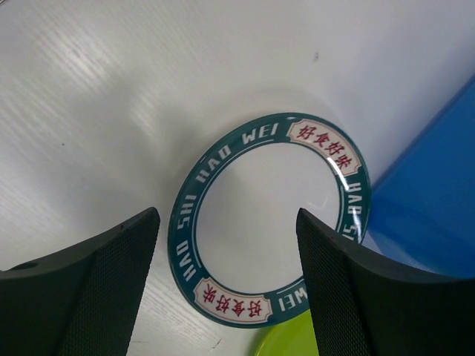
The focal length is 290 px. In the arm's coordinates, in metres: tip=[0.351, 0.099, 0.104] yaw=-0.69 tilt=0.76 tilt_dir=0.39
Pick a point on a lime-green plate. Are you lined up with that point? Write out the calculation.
Lime-green plate: at (292, 337)
Going straight down, the gripper lands at: (190, 183)
Offset right in the picture ≈ 0.112 m
Offset up in the picture ≈ -0.184 m
Picture right, in the arm's axes = (cos(yaw), sin(yaw)) = (cos(-0.69), sin(-0.69)) = (0.771, -0.637)
Picture up, in the arm's axes = (-sin(yaw), cos(yaw)) = (0.637, 0.771)
Move = offset right × picture right + offset up × picture up = 0.112 × (0.771, -0.637) + (-0.184) × (0.637, 0.771) = (-0.031, -0.213) m
Target = tip + move = (0.351, 0.099) + (-0.031, -0.213) = (0.320, -0.114) m
Distance to move = √((-0.031)² + (-0.213)²) = 0.215 m
Lined up (within 0.02 m)? 0.215 ≥ 0.02, so no
